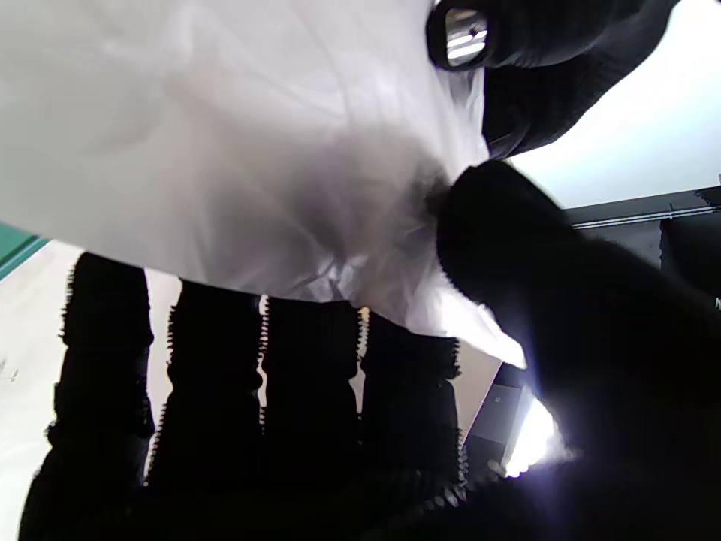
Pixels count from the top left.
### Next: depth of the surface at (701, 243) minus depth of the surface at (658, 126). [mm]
Approximately 496 mm.

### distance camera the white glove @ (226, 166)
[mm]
Approximately 83 mm.

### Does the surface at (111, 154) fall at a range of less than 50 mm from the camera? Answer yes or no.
No.

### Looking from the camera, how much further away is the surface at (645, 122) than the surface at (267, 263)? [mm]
Approximately 2065 mm.

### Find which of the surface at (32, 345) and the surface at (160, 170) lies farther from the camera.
The surface at (32, 345).

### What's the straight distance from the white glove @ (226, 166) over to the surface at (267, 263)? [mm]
Approximately 23 mm.

